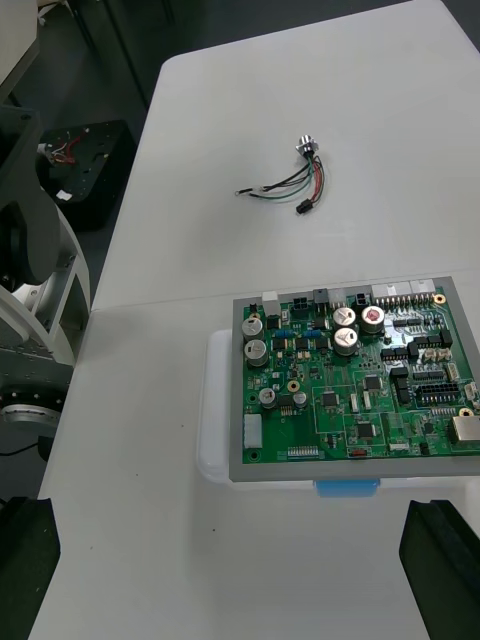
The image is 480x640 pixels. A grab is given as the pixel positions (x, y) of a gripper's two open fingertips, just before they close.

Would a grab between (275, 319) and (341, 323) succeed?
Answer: No

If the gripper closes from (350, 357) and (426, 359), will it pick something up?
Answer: No

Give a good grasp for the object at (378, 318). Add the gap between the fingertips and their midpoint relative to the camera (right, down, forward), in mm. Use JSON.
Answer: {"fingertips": [[308, 331], [410, 328]], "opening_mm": 81, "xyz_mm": [101, 8, 322]}

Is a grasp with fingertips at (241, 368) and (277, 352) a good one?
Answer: Yes

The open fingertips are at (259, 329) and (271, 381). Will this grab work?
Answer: No

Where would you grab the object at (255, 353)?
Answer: [[235, 364], [279, 348]]

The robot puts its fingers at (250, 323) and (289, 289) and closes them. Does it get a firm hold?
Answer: No

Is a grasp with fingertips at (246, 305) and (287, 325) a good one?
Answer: No

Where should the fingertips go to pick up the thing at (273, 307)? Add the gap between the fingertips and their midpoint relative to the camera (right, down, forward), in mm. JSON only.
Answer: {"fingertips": [[251, 311], [290, 301]], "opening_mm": 36, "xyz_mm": [33, -13, 352]}

